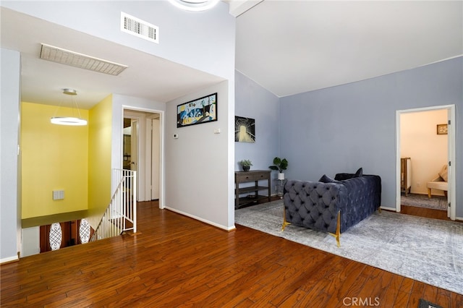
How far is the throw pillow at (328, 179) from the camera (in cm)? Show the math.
Endpoints: (322, 175), (337, 183)
Actual size ≈ 26.6 cm
Apparent size = √((337 − 322)² + (183 − 175)²) = 17 px
Focal length ≈ 220 px
Depth = focal length × actual size ÷ apparent size = 220 × 26.6 ÷ 17 = 344.2 cm
